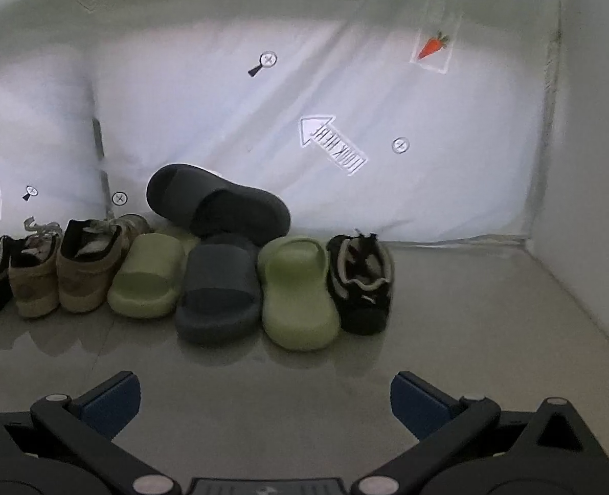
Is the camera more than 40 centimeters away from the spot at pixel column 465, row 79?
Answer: Yes.
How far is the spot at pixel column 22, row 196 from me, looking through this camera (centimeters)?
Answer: About 61.4 centimeters.
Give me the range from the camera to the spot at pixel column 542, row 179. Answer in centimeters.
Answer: About 69.0 centimeters.
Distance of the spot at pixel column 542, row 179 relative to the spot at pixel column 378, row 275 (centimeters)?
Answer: About 49.7 centimeters.
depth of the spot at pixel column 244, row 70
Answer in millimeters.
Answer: About 582 millimeters.
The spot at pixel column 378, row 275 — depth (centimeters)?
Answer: About 48.7 centimeters.
